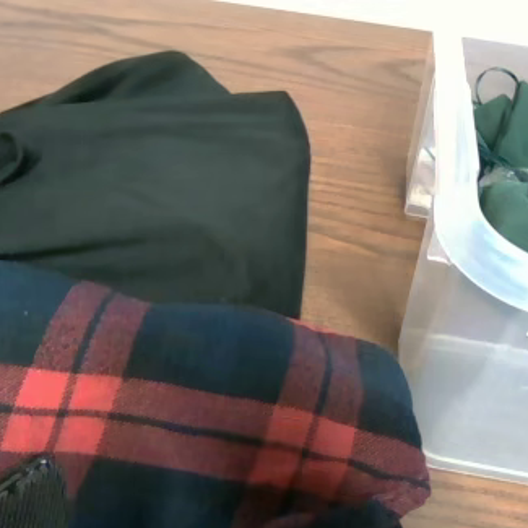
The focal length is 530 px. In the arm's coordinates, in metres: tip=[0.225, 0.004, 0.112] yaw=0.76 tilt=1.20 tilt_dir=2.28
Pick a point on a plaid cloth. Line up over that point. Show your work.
Plaid cloth: pixel (221, 416)
Where the gripper would land: below the image
Gap right in the image ≈ -0.019 m
Gap up in the image ≈ 0.047 m
Image right, in the arm's axes = (cos(yaw), sin(yaw)) = (cos(0.76), sin(0.76)) = (0.725, 0.689)
Image up, in the arm's axes = (-sin(yaw), cos(yaw)) = (-0.689, 0.725)
Move = gap right * image right + gap up * image up = -0.019 * (0.725, 0.689) + 0.047 * (-0.689, 0.725) = (-0.046, 0.021) m
New position = tip + move = (0.225, 0.004) + (-0.046, 0.021) = (0.179, 0.025) m
Length of the move = sqrt((-0.046)^2 + 0.021^2) = 0.051 m
Lined up to begin with (within 0.02 m)? 0.051 >= 0.02, so no
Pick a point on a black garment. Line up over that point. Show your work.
Black garment: pixel (127, 184)
Where the gripper would land: below the image
Gap right in the image ≈ -0.077 m
Gap up in the image ≈ 0.167 m
Image right, in the arm's axes = (cos(yaw), sin(yaw)) = (cos(0.76), sin(0.76)) = (0.725, 0.689)
Image up, in the arm's axes = (-sin(yaw), cos(yaw)) = (-0.689, 0.725)
Move = gap right * image right + gap up * image up = -0.077 * (0.725, 0.689) + 0.167 * (-0.689, 0.725) = (-0.171, 0.068) m
New position = tip + move = (0.225, 0.004) + (-0.171, 0.068) = (0.054, 0.072) m
Length of the move = sqrt((-0.171)^2 + 0.068^2) = 0.184 m
Lined up to begin with (within 0.02 m)? 0.184 >= 0.02, so no
